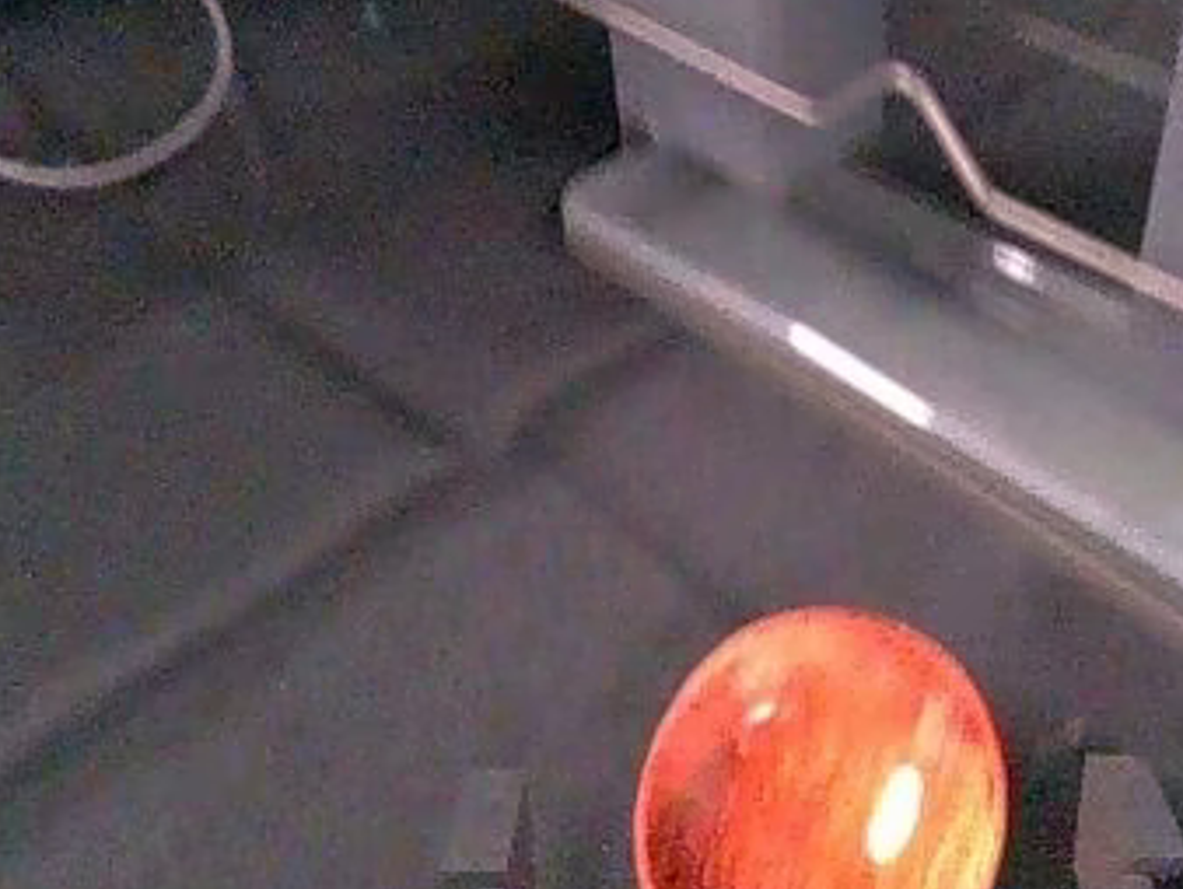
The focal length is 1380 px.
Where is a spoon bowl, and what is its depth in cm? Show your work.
Pixel: (817, 806)
Edges: (636, 869), (1008, 832)
Apparent size = √((1008 − 636)² + (869 − 832)²) = 374 px
Physical size ≈ 6.0 cm
Depth = focal length × physical size / apparent size = 1380 × 6.0 / 374 = 22.1 cm
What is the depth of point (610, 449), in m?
0.33
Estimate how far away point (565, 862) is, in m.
0.25
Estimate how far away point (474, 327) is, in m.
0.36
